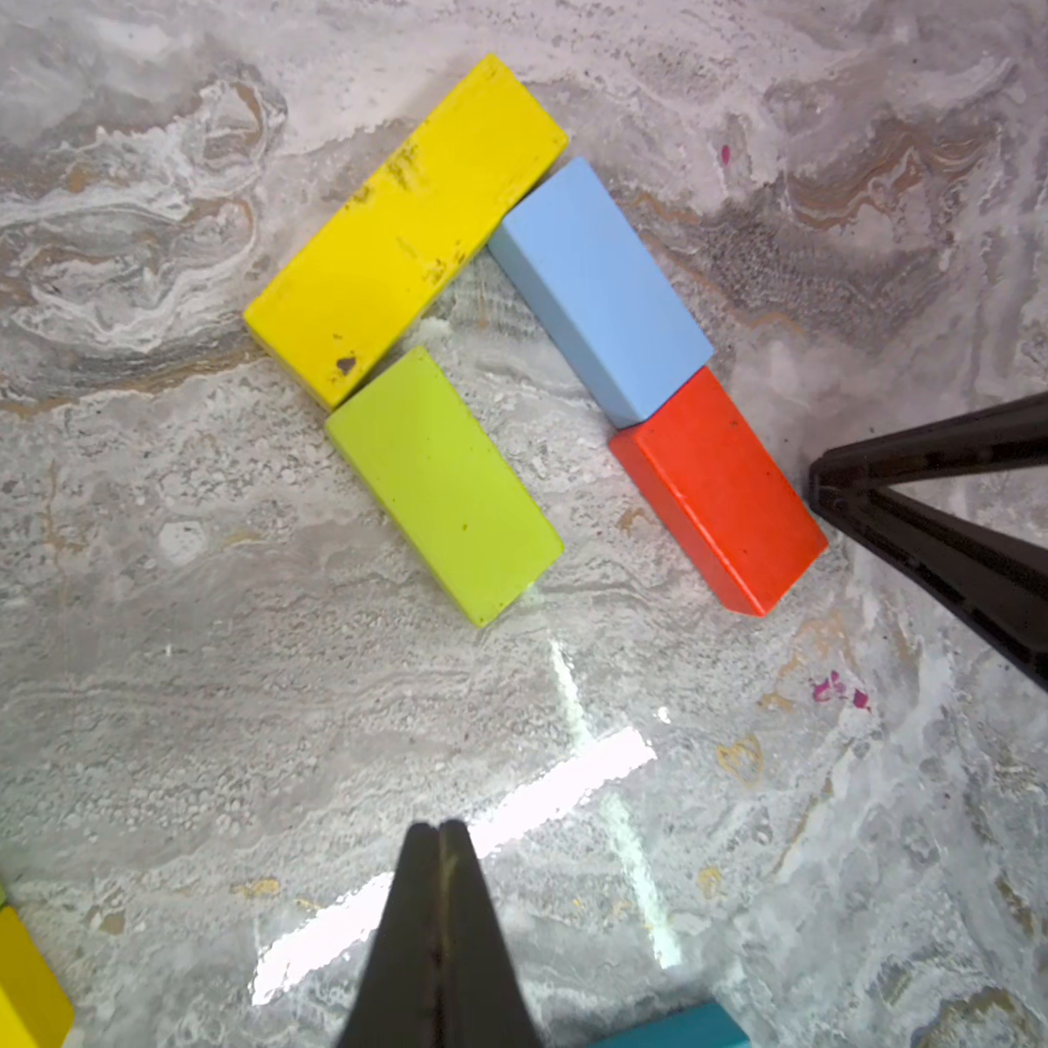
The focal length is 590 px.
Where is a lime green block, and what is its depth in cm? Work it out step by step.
Pixel: (445, 486)
Endpoints: (368, 384), (528, 589)
Span in pixels = √((528 - 368)² + (589 - 384)²) = 260 px
Actual span ≈ 6.0 cm
Distance = focal length × actual span / span in pixels = 590 × 6.0 / 260 = 13.6 cm
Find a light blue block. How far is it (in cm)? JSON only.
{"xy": [600, 291], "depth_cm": 15.1}
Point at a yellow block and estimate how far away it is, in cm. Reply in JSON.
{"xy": [403, 232], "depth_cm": 14.1}
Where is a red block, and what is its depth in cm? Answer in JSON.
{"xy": [718, 490], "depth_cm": 15.7}
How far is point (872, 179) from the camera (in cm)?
18.6
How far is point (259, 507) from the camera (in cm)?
14.7
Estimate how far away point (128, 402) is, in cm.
14.1
